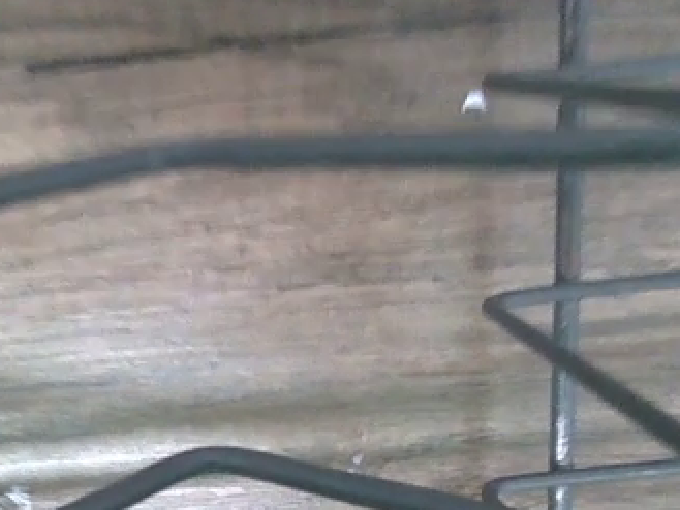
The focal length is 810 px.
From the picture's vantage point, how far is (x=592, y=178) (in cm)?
14.2

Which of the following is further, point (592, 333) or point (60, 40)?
point (592, 333)

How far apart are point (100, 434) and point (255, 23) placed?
74 millimetres

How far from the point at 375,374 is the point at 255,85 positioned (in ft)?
0.18

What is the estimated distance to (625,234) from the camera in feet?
0.48

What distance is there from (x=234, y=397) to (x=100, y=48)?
0.204 ft

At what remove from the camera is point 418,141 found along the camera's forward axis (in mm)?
135

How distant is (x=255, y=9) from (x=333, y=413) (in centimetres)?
6.9

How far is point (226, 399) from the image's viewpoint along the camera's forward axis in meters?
0.14

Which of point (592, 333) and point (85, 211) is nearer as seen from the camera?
point (85, 211)

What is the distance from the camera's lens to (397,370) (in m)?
0.14

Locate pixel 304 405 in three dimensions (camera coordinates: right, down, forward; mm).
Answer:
(-6, 27, 143)

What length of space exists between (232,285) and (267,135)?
26mm

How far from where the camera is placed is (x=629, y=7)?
13.6 cm

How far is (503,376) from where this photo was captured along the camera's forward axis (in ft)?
0.49

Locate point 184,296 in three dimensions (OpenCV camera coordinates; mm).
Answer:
(-26, 7, 135)

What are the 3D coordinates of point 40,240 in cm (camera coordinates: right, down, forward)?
(-4.9, -0.3, 12.8)

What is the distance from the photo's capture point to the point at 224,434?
0.14 m

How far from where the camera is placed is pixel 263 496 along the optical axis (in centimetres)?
14.6
